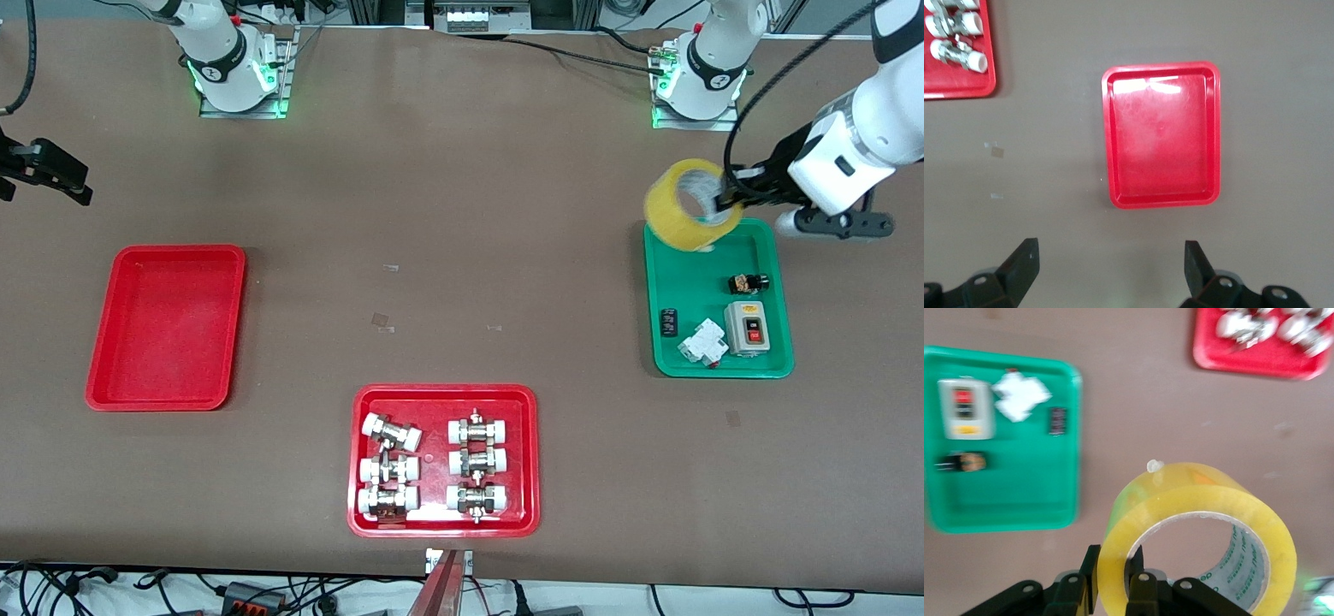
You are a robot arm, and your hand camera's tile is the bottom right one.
(1) Is the tape at x=1180, y=507 or pixel x=1202, y=580 the nearer one?
Solution: That's the tape at x=1180, y=507.
(2) Find the real distance, not the image one, between the green tray at x=1001, y=494 and pixel x=1156, y=448.
Solution: They're about 341 mm apart.
(3) Which is nearer to us in this shot, pixel x=1156, y=448 or pixel x=1235, y=491?
Solution: Going with pixel x=1235, y=491.
(4) the green tray at x=1001, y=494 further than 200 mm from cam
Return a boolean.
Solution: True
